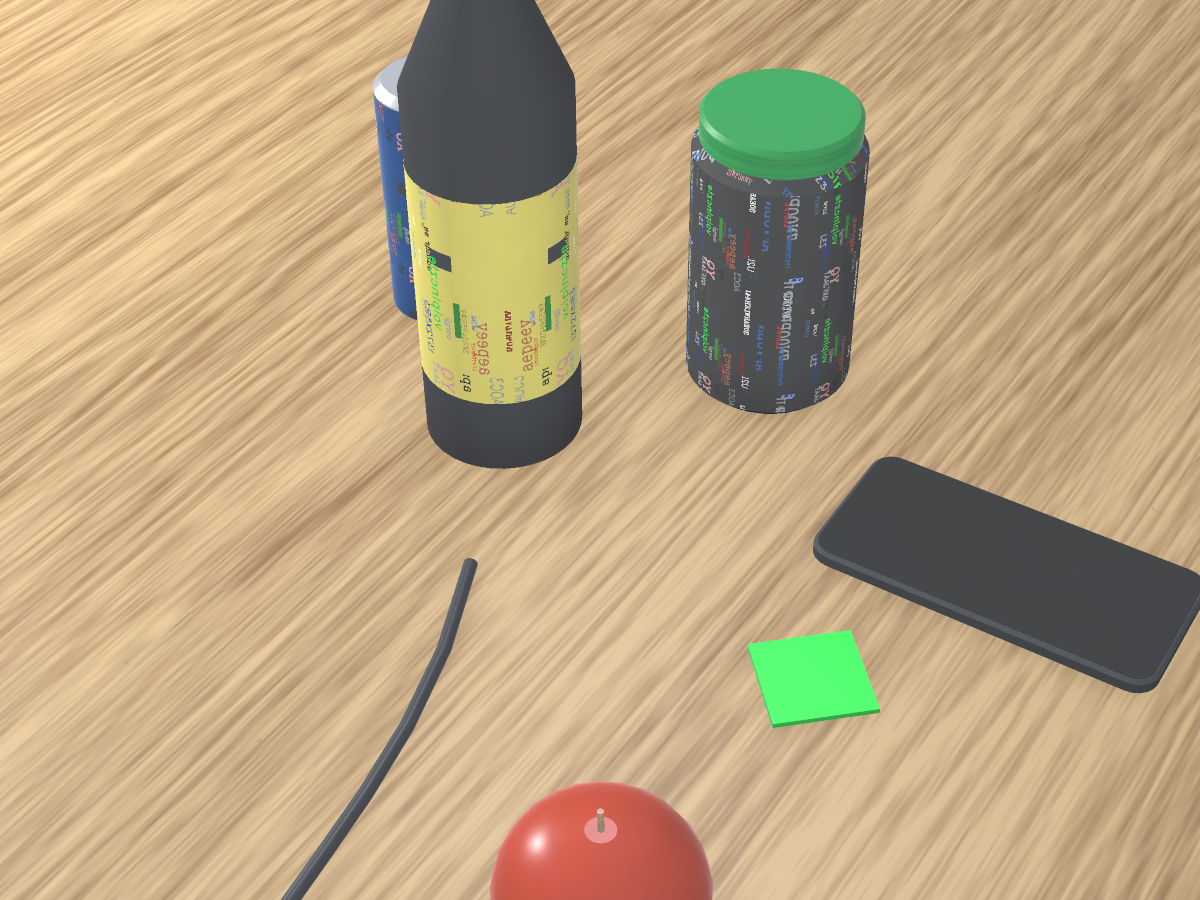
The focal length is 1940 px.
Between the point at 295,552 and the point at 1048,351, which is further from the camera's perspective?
the point at 1048,351

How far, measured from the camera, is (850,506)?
88.5 cm

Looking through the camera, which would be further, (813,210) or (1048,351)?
(1048,351)

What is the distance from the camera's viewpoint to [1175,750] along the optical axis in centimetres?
78.7

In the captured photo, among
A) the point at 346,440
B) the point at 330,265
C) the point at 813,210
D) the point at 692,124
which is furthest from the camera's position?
the point at 692,124

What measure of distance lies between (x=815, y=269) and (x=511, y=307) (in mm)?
142

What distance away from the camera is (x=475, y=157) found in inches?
31.69

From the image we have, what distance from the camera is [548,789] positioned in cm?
77.5

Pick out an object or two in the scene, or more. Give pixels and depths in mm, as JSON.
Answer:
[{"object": "tile", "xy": [812, 679], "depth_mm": 814}]

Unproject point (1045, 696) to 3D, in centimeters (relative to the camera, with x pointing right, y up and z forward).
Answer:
(18.6, -10.3, 80.9)

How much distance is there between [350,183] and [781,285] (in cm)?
32.0

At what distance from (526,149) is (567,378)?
13.5cm

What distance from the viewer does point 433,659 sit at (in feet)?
2.688

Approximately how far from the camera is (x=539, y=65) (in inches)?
31.44

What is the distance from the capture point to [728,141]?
85.5cm

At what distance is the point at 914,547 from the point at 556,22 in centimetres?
51.9

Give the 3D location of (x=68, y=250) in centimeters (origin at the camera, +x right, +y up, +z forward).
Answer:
(-29.0, 10.9, 105.7)

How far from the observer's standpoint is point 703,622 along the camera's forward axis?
843 millimetres
